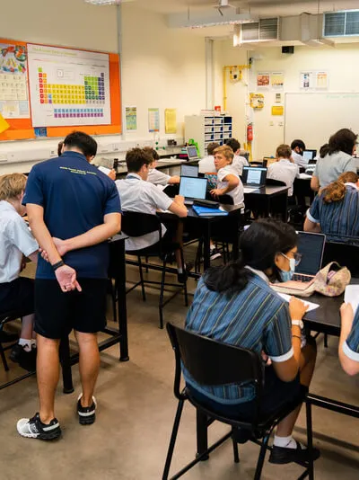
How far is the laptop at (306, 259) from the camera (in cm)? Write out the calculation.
Opposite edges: (309, 232), (304, 282)
Actual span ≈ 25.2 cm
Span in pixels = √((309 - 304)² + (282 - 232)²) = 50 px
Focal length ≈ 510 px
Depth = focal length · actual span / span in pixels = 510 · 25.2 / 50 = 257.0 cm
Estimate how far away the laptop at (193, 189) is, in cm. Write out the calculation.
Opposite edges: (178, 189), (207, 189)
Actual span ≈ 27.1 cm
Span in pixels = 207 - 178 = 29 px
Depth = focal length · actual span / span in pixels = 510 · 27.1 / 29 = 476.6 cm
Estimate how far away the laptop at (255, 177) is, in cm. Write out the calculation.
Opposite edges: (241, 176), (266, 176)
Actual span ≈ 30.2 cm
Span in pixels = 266 - 241 = 25 px
Depth = focal length · actual span / span in pixels = 510 · 30.2 / 25 = 616.1 cm
